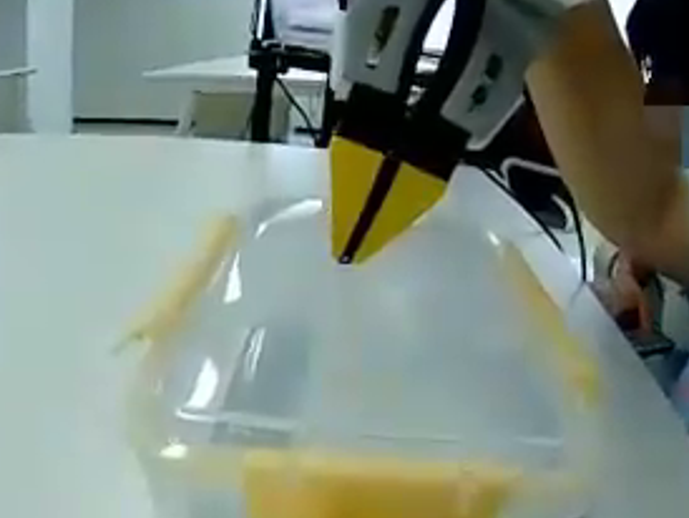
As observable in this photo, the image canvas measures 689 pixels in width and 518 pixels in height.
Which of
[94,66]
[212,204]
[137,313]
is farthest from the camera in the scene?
[94,66]

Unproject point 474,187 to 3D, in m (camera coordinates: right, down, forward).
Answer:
(0.172, -0.096, 0.690)

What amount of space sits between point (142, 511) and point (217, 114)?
2.659m

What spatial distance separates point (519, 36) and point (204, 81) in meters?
2.167

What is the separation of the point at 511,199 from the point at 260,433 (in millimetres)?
522

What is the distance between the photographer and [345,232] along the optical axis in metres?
0.210

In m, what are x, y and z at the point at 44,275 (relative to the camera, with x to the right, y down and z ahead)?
(-0.222, 0.010, 0.349)

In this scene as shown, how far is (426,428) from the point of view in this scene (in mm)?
246

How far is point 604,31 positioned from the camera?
0.288 metres

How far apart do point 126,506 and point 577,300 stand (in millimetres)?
356

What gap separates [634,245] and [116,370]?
380 mm

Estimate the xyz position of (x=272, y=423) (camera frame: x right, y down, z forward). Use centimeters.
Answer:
(-3.3, 7.6, 23.7)

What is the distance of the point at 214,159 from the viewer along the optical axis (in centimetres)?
70.1

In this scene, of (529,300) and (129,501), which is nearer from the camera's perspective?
(129,501)

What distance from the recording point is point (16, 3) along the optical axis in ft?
10.747

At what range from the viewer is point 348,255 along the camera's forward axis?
8.42 inches

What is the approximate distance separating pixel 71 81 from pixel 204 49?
49.59 inches

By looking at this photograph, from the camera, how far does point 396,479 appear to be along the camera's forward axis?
111 mm

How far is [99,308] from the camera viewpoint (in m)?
0.316

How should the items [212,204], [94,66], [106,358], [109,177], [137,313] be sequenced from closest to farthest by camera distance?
1. [106,358]
2. [137,313]
3. [212,204]
4. [109,177]
5. [94,66]

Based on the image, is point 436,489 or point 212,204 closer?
point 436,489

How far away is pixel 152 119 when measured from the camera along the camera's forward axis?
4.692 meters

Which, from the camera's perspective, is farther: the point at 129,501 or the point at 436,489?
the point at 129,501
